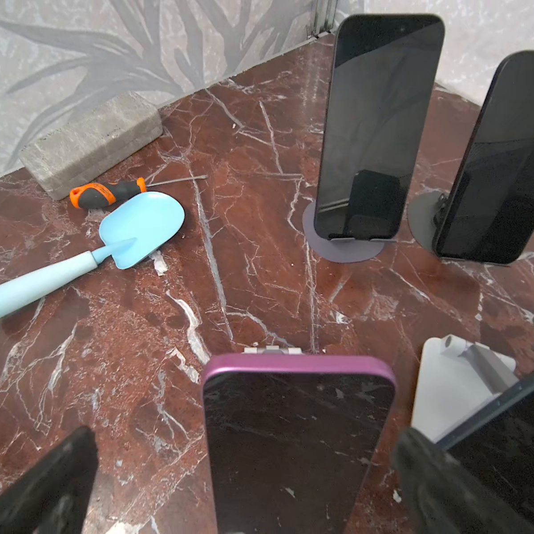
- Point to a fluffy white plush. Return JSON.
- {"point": null}
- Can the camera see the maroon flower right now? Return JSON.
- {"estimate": false}
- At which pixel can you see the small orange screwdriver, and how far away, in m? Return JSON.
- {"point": [107, 192], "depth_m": 0.329}
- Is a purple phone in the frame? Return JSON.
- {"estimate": true}
